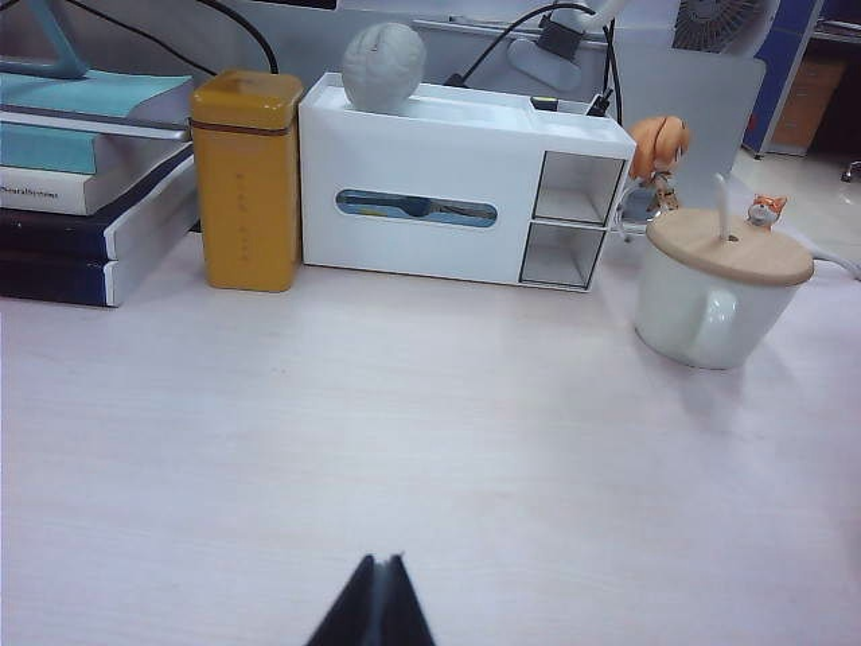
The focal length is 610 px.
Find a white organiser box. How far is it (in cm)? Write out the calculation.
Location: (521, 181)
Endpoints: (301, 166), (617, 198)
Span in pixels = √((617 − 301)² + (198 − 166)²) = 318 px
Real span ≈ 23.1 cm
Distance from the camera = focal length × real span / span in pixels = 610 × 23.1 / 318 = 44.3 cm
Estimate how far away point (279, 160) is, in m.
0.397
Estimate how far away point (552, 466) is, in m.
0.321
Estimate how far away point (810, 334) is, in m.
0.475
